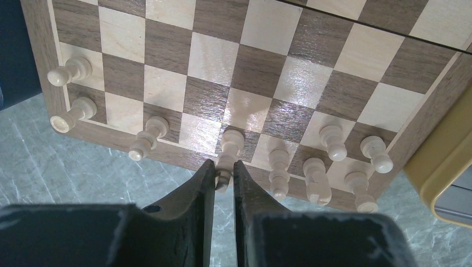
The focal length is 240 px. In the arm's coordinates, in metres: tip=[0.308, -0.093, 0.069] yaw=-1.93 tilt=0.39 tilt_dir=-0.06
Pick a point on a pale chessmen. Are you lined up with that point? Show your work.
Pale chessmen: at (156, 129)
Spot straight below the gripper: (233, 133)
Error right in the picture ≈ -0.057 m
Error up in the picture ≈ 0.004 m
Picture right, in the arm's axes = (cos(yaw), sin(yaw)) = (cos(-1.93), sin(-1.93)) = (-0.352, -0.936)
Picture up, in the arm's axes = (-sin(yaw), cos(yaw)) = (0.936, -0.352)
Move = error right * picture right + error up * picture up = -0.057 * (-0.352, -0.936) + 0.004 * (0.936, -0.352) = (0.024, 0.052) m
Goal = tip + move = (0.308, -0.093) + (0.024, 0.052) = (0.332, -0.041) m
Length of the move = sqrt(0.024^2 + 0.052^2) = 0.057 m
Lined up (within 0.02 m)? 0.057 >= 0.02, so no
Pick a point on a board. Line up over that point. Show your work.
Board: at (268, 69)
Spot straight below the gripper: (233, 133)
Error right in the picture ≈ 0.022 m
Error up in the picture ≈ 0.049 m
Picture right, in the arm's axes = (cos(yaw), sin(yaw)) = (cos(-1.93), sin(-1.93)) = (-0.352, -0.936)
Picture up, in the arm's axes = (-sin(yaw), cos(yaw)) = (0.936, -0.352)
Move = error right * picture right + error up * picture up = 0.022 * (-0.352, -0.936) + 0.049 * (0.936, -0.352) = (0.038, -0.038) m
Goal = tip + move = (0.308, -0.093) + (0.038, -0.038) = (0.346, -0.131) m
Length of the move = sqrt(0.038^2 + (-0.038)^2) = 0.054 m
Lined up before the move (within 0.02 m)? 0.054 >= 0.02, so no
